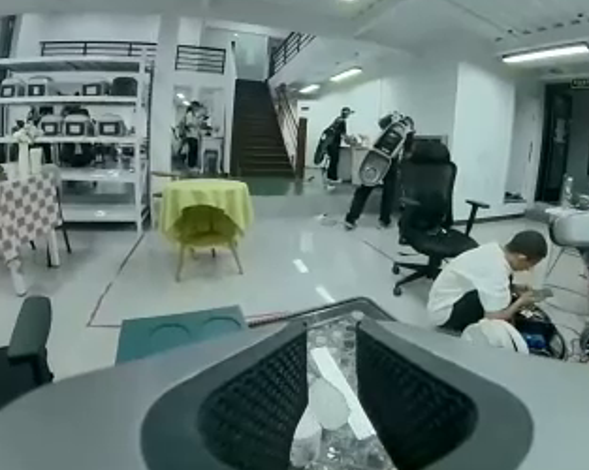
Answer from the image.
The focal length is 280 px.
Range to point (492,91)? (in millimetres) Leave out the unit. 3205
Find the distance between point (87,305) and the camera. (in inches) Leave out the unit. 68.1
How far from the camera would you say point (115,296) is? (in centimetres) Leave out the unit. 188.7
